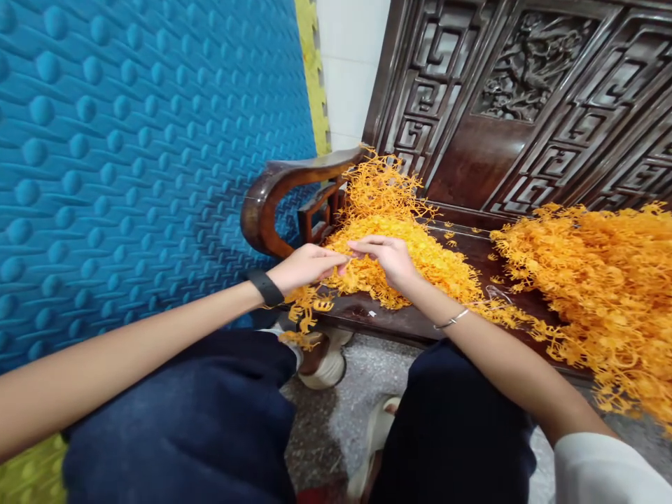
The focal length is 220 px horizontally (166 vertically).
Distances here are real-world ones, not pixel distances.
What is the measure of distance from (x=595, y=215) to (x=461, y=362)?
19.23 inches

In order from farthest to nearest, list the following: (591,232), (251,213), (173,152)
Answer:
1. (591,232)
2. (173,152)
3. (251,213)

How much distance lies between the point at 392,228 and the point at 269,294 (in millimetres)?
302

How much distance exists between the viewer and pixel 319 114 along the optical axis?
1.898 ft

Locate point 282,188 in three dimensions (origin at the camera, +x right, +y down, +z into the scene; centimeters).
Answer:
(-6.3, -10.2, 27.9)

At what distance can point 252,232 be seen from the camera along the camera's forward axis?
0.882ft

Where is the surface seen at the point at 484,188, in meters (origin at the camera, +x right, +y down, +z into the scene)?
(0.422, -0.239, 0.573)

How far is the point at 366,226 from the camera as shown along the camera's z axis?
0.453 metres

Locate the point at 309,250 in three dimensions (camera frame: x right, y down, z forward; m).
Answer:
(-0.029, -0.002, 0.264)

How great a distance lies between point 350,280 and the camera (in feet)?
1.337

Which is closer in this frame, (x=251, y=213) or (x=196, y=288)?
(x=251, y=213)

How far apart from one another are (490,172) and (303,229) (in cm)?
53.3

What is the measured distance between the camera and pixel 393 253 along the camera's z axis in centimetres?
26.3

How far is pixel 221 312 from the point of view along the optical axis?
20.5 centimetres

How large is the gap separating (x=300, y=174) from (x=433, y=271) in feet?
1.041

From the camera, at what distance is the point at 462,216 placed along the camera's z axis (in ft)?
2.134

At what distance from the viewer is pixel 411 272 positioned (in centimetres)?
25.4

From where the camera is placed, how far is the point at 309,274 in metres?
0.243

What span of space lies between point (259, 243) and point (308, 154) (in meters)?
0.402

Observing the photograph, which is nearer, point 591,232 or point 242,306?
point 242,306

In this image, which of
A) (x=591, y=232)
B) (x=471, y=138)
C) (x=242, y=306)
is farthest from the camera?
(x=471, y=138)

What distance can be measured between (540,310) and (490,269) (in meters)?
0.150
